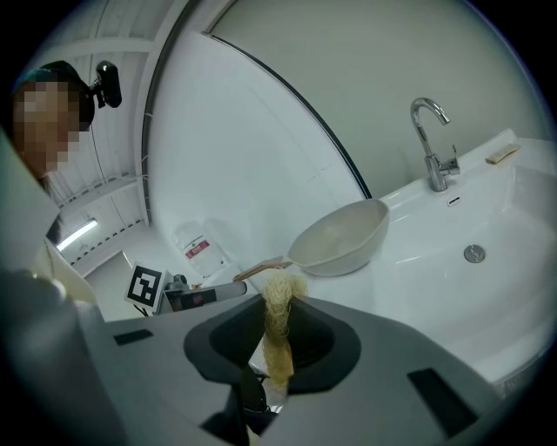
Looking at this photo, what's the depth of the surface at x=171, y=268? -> Roughly 215.4 cm.
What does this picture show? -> A gripper holds a yellowish, fibrous item in front of a white sink, with a light-coloured pan resting beside the basin.
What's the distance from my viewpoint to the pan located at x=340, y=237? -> It's roughly 44.4 cm from the lens.
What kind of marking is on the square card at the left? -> It has a black and white blocky square pattern, like a printed tracking marker.
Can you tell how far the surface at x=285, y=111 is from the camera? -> That's 40.0 cm.
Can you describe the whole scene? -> The view is a tilted, wide-angle shot of a washing area with a white sink and a shiny curved tap. A pale pan with a wooden-looking handle sits next to the basin, and the dark jaws of a gripper are in the foreground. At the left there is a person with a blurred face, under a white ceiling with a lit tube light.
